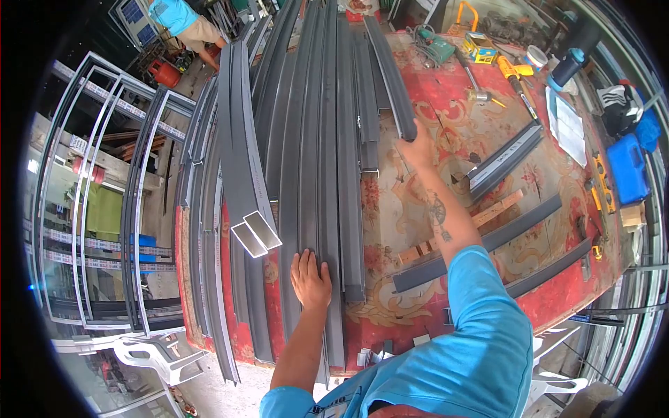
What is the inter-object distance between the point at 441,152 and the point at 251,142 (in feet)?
1.717

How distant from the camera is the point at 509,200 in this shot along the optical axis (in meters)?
0.475

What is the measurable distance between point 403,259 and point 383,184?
20.4 cm

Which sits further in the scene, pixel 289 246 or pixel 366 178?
pixel 366 178

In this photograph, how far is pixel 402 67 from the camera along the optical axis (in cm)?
63.2

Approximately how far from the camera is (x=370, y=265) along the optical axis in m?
0.524

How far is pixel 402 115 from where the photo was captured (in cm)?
54.6

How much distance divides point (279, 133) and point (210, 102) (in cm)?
40.8

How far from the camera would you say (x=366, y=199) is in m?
0.558

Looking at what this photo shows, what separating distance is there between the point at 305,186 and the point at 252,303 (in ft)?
1.164

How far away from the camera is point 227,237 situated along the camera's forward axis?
0.580m

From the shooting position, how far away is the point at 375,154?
555mm

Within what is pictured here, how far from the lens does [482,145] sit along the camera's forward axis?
1.808 ft

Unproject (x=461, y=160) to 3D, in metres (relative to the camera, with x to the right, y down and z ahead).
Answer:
(0.305, -0.128, 0.550)

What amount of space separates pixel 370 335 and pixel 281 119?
669 mm

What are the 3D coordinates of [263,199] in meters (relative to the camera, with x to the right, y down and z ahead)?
(-0.214, -0.014, 0.479)

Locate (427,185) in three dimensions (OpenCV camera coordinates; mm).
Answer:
(160, -42, 447)

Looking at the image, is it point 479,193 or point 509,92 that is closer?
point 479,193

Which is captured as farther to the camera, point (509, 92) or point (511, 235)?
point (509, 92)

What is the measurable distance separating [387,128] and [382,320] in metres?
0.529

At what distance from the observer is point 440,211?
40.2cm
